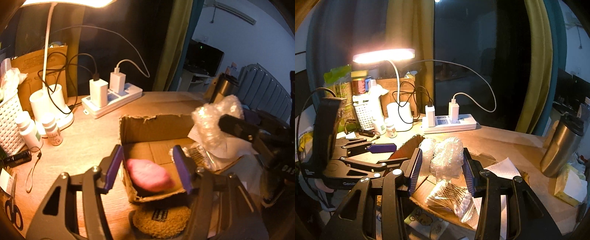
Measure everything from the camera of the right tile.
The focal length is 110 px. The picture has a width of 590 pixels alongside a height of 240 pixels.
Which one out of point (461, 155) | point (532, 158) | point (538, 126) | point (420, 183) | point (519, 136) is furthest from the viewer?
point (538, 126)

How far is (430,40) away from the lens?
38.7cm

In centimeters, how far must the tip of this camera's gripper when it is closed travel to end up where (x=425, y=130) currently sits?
24.7

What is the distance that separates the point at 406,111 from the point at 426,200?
309mm

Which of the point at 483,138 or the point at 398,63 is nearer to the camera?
the point at 483,138

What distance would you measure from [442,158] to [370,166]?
9.6 centimetres

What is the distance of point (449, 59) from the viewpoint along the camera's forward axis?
51.9 centimetres

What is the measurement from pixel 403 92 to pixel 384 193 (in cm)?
41.2

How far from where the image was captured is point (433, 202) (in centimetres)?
16.4

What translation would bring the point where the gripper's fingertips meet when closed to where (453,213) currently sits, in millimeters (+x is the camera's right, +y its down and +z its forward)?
(23, 127, 21)

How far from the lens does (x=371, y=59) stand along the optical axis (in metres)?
0.209

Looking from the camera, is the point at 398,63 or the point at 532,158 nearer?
the point at 532,158

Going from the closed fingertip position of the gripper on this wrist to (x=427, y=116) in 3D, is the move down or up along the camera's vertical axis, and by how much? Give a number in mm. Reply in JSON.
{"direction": "up", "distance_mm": 51}

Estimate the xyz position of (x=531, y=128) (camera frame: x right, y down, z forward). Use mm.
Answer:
(726, 61, 690)

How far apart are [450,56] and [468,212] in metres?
0.606

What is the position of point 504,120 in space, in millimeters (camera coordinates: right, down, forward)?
(492, -2, 771)

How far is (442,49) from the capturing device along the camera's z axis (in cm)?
48.8

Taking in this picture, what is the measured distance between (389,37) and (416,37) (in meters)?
0.130

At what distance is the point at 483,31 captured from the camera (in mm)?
464

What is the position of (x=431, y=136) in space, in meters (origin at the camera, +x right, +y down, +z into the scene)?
(-0.030, 0.051, 0.367)

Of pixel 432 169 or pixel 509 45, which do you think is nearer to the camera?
pixel 432 169

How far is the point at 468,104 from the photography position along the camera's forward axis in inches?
25.34

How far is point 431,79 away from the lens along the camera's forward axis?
1.573ft

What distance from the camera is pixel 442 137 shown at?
364 mm

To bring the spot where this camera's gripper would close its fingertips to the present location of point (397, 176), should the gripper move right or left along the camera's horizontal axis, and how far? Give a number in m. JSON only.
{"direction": "left", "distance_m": 0.032}

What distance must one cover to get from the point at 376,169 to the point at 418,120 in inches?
13.11

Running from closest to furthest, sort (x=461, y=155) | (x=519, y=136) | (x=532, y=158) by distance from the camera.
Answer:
(x=461, y=155) < (x=532, y=158) < (x=519, y=136)
